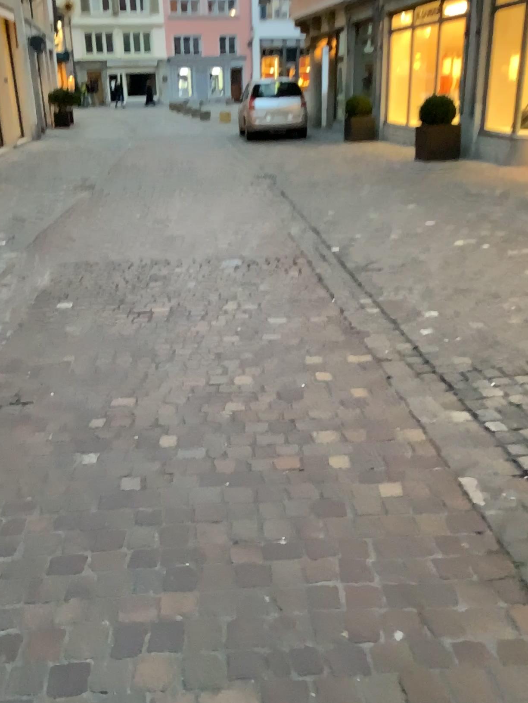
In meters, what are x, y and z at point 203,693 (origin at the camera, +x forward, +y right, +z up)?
(1.52, -0.14, -0.77)

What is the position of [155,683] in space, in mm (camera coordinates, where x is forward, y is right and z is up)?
(1555, -250, -765)

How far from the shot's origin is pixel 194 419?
2.88 metres

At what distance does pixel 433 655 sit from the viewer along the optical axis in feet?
5.39

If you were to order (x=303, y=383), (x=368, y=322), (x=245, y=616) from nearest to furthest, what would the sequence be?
(x=245, y=616)
(x=303, y=383)
(x=368, y=322)

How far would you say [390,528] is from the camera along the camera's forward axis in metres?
2.14

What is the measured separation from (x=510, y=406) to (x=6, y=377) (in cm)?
241

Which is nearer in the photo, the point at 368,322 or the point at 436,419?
the point at 436,419

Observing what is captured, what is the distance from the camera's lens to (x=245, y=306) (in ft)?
14.6

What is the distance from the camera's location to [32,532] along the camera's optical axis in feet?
7.04

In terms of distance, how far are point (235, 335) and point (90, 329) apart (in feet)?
2.98

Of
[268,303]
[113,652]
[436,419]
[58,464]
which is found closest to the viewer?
[113,652]

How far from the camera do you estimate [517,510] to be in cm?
222

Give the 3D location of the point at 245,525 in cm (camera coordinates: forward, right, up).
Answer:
(216, -6, -55)

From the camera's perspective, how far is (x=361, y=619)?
5.75 feet

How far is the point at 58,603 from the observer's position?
1823mm

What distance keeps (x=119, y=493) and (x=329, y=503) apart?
2.37 feet

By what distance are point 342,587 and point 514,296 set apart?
3105 mm

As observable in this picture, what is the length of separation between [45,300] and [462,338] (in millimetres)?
2796

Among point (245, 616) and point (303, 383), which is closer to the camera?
point (245, 616)

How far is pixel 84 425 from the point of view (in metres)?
2.84

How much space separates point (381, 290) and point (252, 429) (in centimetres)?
229
